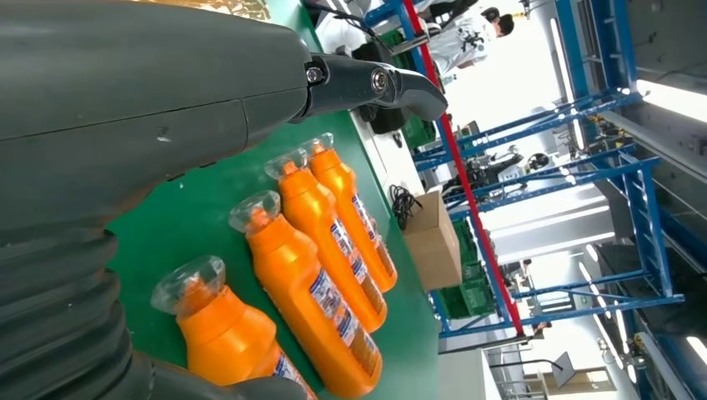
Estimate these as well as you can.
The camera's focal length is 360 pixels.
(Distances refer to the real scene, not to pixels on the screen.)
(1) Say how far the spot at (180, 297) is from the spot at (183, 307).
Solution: 0.009 m
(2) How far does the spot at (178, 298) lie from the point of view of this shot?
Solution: 0.299 m
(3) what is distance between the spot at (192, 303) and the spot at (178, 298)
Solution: 0.012 m
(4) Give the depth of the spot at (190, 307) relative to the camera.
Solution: 0.300 m
